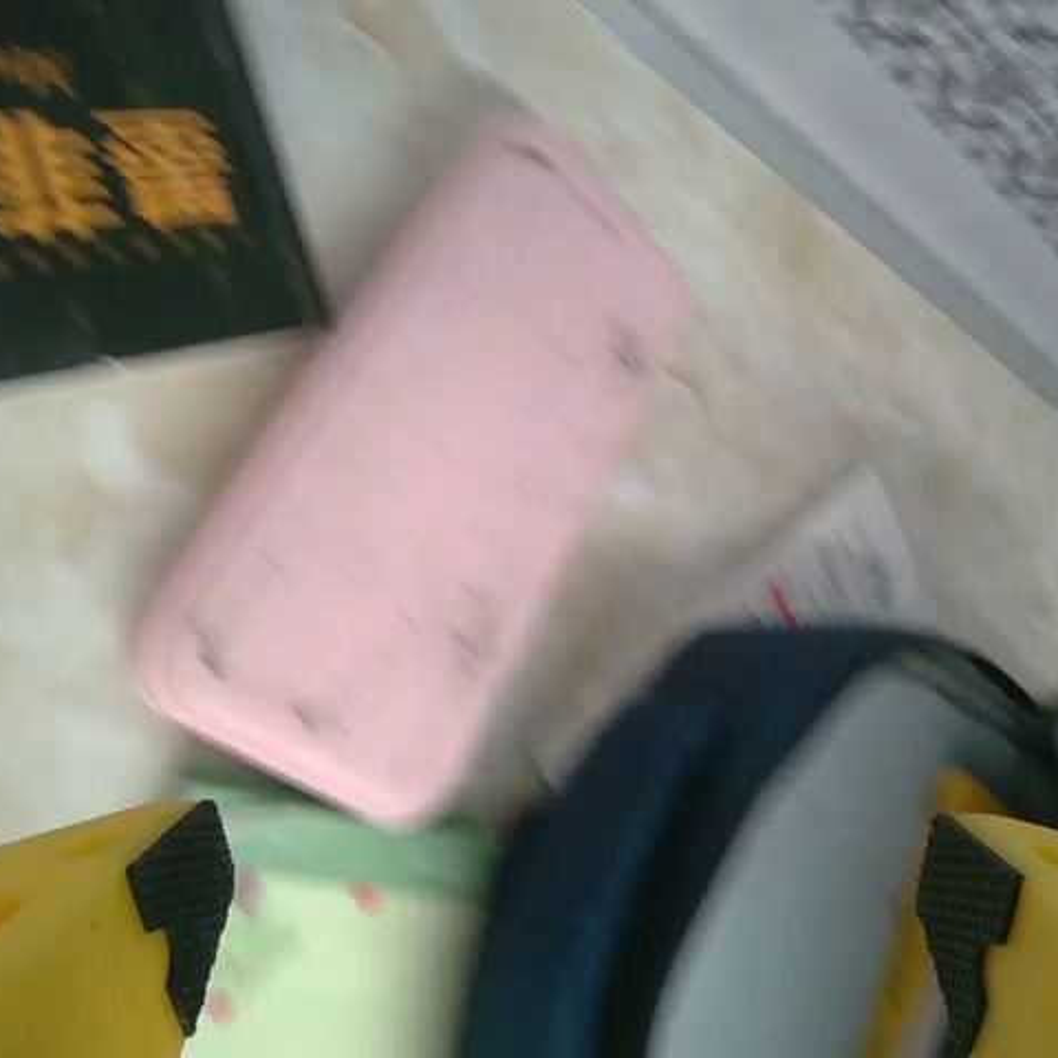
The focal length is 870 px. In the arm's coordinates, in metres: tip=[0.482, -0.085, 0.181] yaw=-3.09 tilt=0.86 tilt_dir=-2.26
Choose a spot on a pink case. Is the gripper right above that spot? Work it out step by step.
Pink case: pixel (419, 474)
Going straight down, the gripper lands at: (214, 745)
Gap right in the image ≈ 0.048 m
Gap up in the image ≈ 0.069 m
Image right, in the arm's axes = (cos(yaw), sin(yaw)) = (cos(-3.09), sin(-3.09)) = (-0.999, -0.052)
Image up, in the arm's axes = (-sin(yaw), cos(yaw)) = (0.052, -0.999)
Move = gap right × image right + gap up × image up = 0.048 × (-0.999, -0.052) + 0.069 × (0.052, -0.999) = (-0.044, -0.071) m
Goal = tip + move = (0.482, -0.085) + (-0.044, -0.071) = (0.438, -0.156) m
Distance to move = √((-0.044)² + (-0.071)²) = 0.084 m
Lined up (within 0.02 m)? 0.084 ≥ 0.02, so no
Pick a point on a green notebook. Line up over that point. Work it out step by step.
Green notebook: pixel (320, 948)
Going straight down, the gripper lands at: (214, 745)
Gap right in the image ≈ 0.036 m
Gap up in the image ≈ -0.057 m
Image right, in the arm's axes = (cos(yaw), sin(yaw)) = (cos(-3.09), sin(-3.09)) = (-0.999, -0.052)
Image up, in the arm's axes = (-sin(yaw), cos(yaw)) = (0.052, -0.999)
Move = gap right × image right + gap up × image up = 0.036 × (-0.999, -0.052) + (-0.057) × (0.052, -0.999) = (-0.039, 0.055) m
Goal = tip + move = (0.482, -0.085) + (-0.039, 0.055) = (0.443, -0.030) m
Distance to move = √((-0.039)² + 0.055²) = 0.067 m
Already lined up (within 0.02 m)? 0.067 ≥ 0.02, so no
